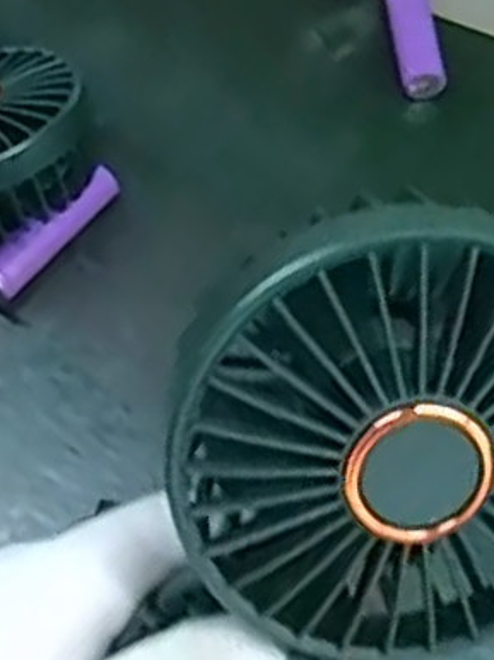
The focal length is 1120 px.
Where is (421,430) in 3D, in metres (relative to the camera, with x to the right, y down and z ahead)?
(0.031, 0.018, 0.198)

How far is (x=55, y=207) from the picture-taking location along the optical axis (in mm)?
425

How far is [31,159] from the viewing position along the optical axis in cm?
40.2

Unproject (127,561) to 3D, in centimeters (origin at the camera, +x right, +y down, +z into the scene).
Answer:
(-2.5, 4.8, 23.9)

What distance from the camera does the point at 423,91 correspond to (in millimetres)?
477

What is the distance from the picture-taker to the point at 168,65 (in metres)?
0.496

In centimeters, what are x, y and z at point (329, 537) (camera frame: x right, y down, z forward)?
(1.5, 3.8, 20.6)

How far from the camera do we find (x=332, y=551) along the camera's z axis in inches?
8.12

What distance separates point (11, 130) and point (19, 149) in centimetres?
1.2

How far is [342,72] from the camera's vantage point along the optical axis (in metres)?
0.501

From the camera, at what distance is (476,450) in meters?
0.200

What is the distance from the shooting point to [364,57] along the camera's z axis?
508 mm

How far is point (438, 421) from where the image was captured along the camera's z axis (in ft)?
0.650
